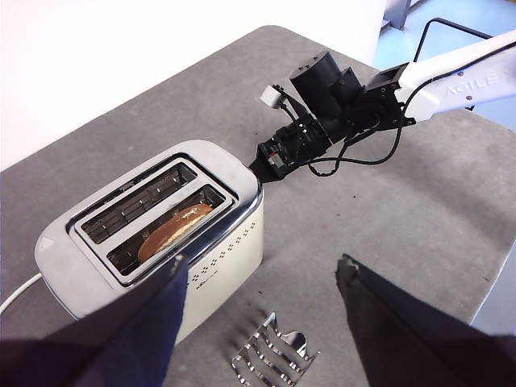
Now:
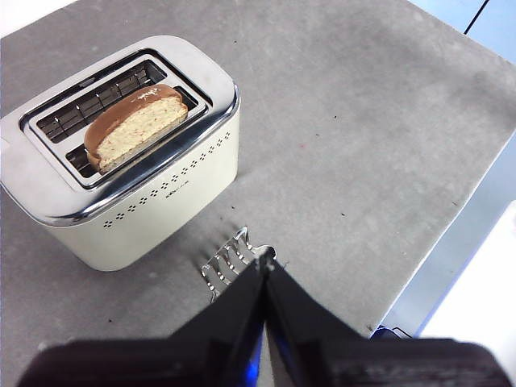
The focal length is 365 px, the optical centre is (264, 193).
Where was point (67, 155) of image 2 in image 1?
[108, 254]
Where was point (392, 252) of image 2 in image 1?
hidden
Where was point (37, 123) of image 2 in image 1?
[81, 226]
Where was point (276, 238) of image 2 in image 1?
[305, 323]
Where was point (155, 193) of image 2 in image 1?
[186, 285]
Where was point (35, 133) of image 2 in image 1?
[79, 235]
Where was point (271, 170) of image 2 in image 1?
[296, 252]
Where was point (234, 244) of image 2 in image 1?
[263, 332]
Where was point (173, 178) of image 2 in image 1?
[203, 270]
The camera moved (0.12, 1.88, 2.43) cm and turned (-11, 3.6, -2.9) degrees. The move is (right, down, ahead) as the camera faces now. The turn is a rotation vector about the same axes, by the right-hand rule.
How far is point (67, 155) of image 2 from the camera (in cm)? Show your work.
Match in image 1: (108, 254)
Lens distortion: small
Without the rotation = (108, 254) rotated by (11, -3.6, 2.9) degrees = (81, 175)
Shift in y = 175 - 155 = 20 px
Pixels from centre = 175 - 193 = -18 px
Depth = (focal length × move down - pixels from centre × move ahead) / shift = (365 × 1.88 - (-18) × 2.43) / 20 = (686.2 - (-43.74)) / 20 = 729.94 / 20 = 36.5 cm
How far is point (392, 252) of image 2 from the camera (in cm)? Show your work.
Match in image 1: hidden, so can't triangulate
Depth by eye ≈ 53.7 cm
